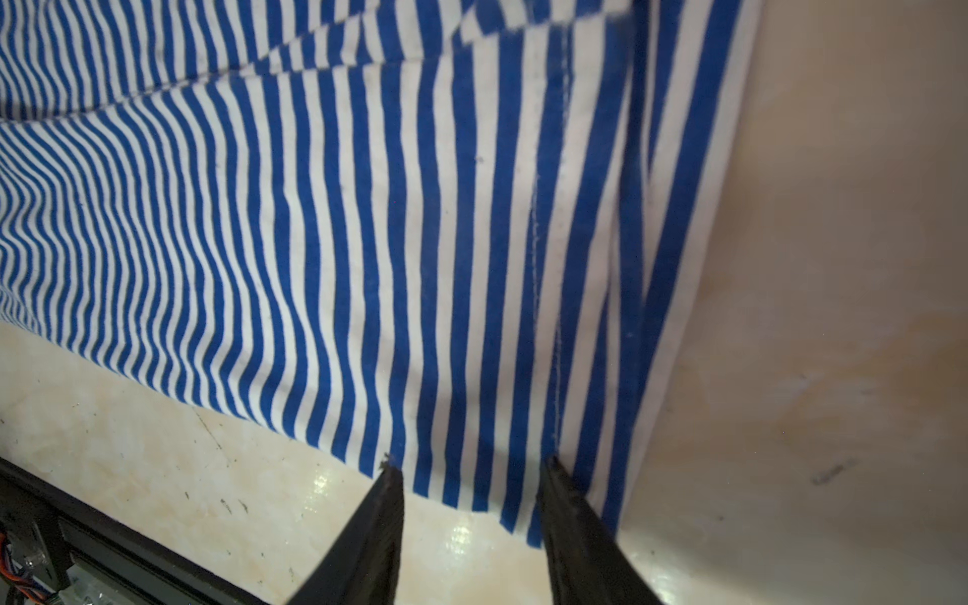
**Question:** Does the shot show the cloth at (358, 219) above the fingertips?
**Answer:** yes

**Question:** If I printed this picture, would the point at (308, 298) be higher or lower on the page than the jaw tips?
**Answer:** higher

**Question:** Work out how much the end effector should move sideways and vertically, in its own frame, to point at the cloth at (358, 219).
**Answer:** 1.2 in left, then 2.4 in up

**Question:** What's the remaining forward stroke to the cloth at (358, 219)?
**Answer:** roughly 1.3 in

